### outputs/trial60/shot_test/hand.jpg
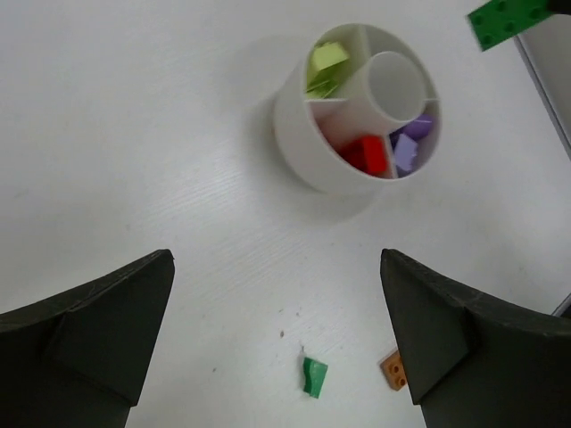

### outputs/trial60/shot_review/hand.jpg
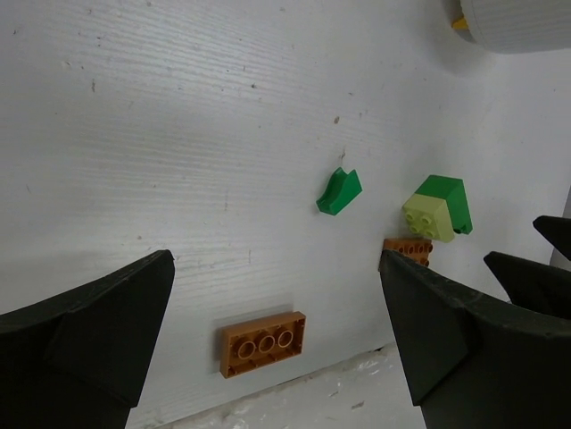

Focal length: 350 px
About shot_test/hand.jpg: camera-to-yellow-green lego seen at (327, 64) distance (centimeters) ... 30.3
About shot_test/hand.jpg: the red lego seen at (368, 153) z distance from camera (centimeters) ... 29.7
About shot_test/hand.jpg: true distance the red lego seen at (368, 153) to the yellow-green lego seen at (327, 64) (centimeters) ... 8.6
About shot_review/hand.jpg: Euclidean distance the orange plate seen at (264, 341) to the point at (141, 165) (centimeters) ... 14.5
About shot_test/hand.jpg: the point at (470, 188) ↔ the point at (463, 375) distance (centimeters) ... 44.9
